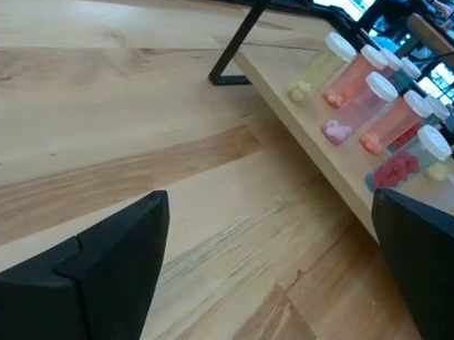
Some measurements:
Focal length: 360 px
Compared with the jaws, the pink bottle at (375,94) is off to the right.
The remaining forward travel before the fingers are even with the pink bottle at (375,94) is 17 cm.
